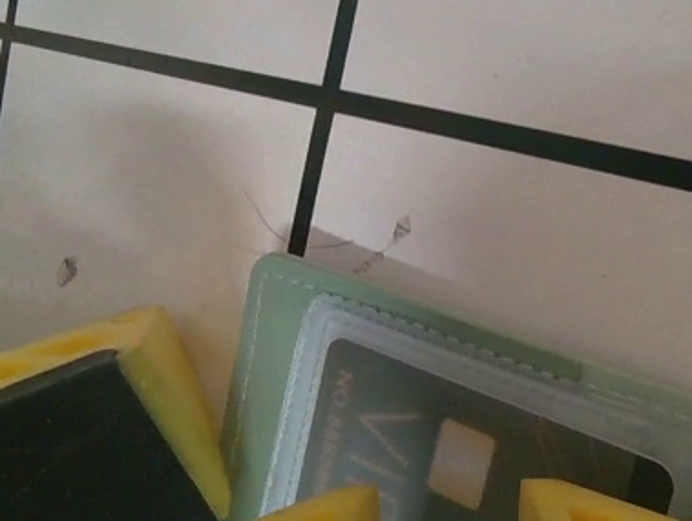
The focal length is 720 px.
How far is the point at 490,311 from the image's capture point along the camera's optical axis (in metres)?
0.107

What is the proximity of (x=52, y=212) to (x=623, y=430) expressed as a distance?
0.443 feet

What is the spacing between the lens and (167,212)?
149mm

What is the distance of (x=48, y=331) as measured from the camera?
0.569 ft

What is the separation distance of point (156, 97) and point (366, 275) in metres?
0.062

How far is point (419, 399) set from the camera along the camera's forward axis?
4.22 inches

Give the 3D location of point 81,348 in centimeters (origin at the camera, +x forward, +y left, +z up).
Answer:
(11.8, 4.1, -1.4)

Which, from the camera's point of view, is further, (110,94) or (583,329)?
(110,94)

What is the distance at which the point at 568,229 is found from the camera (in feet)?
0.327

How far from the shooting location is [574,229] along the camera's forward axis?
9.9 cm

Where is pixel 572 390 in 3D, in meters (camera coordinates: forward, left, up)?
(0.095, -0.031, -0.018)

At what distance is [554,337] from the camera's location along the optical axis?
0.101 meters

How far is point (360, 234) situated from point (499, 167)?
0.027 metres

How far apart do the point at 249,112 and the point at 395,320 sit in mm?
51

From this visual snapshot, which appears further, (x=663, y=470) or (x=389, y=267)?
(x=389, y=267)

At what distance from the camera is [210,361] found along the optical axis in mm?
142

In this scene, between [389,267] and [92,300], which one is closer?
[389,267]
